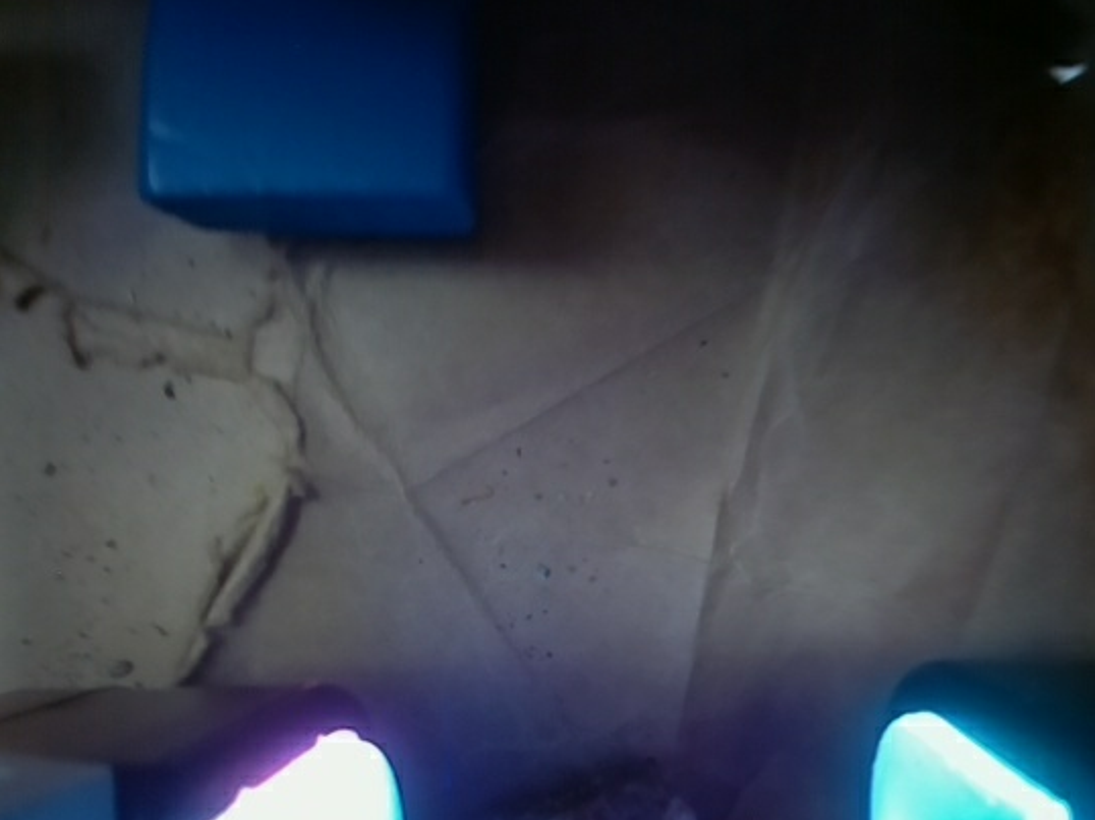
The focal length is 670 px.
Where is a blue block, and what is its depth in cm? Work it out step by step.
Position in the image: (306, 114)
Edge pixels: (143, 115), (471, 115)
Size in pixels = 471 - 143 = 328 px
Physical size ≈ 3.0 cm
Distance = focal length * physical size / size in pixels = 670 * 3.0 / 328 = 6.1 cm
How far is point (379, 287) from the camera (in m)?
0.079
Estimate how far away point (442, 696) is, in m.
0.084
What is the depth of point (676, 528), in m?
0.087
